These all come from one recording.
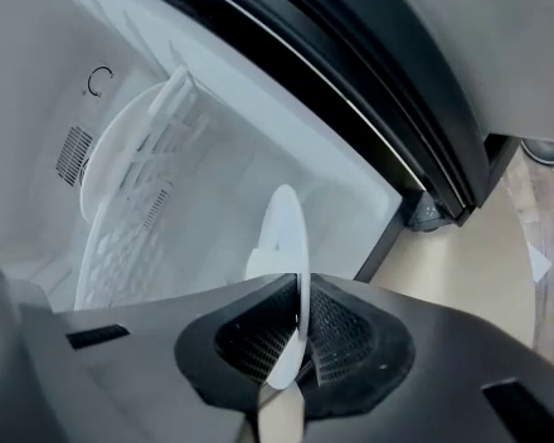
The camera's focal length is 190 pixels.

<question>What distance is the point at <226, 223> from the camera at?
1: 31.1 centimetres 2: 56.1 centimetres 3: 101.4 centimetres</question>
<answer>1</answer>
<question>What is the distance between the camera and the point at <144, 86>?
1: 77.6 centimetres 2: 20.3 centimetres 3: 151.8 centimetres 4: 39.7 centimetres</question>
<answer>2</answer>
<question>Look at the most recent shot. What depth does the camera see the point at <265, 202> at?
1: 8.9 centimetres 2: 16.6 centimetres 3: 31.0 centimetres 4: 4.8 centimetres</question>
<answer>3</answer>
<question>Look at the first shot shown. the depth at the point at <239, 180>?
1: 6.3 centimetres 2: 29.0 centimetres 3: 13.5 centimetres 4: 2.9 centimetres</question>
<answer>2</answer>
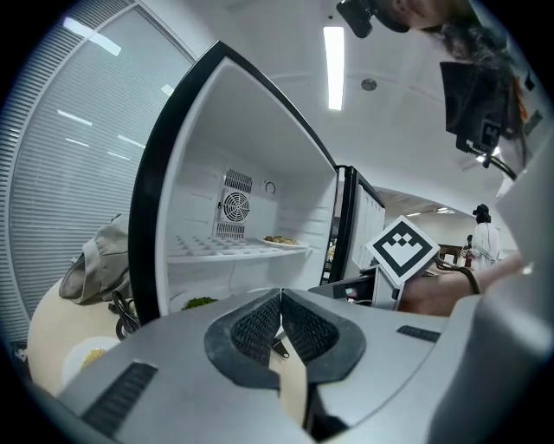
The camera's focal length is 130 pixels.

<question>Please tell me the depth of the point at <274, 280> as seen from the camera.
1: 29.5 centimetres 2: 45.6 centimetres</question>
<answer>2</answer>
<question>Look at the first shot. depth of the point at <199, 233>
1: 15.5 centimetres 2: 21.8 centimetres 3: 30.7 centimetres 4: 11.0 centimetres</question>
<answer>3</answer>
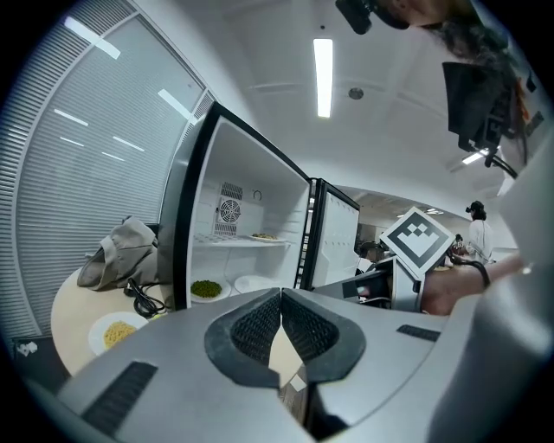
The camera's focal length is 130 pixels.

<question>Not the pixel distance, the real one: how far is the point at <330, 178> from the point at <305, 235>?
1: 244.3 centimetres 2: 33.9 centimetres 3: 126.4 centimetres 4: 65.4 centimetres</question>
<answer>1</answer>
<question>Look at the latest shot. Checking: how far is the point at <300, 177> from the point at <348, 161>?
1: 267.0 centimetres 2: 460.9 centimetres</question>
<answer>1</answer>
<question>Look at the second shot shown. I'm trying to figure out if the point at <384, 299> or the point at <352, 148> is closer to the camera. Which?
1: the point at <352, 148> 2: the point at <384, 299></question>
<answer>2</answer>
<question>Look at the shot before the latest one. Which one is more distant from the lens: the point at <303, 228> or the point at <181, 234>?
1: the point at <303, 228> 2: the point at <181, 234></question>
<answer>1</answer>
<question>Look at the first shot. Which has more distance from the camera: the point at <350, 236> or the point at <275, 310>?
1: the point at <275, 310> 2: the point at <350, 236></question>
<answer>2</answer>
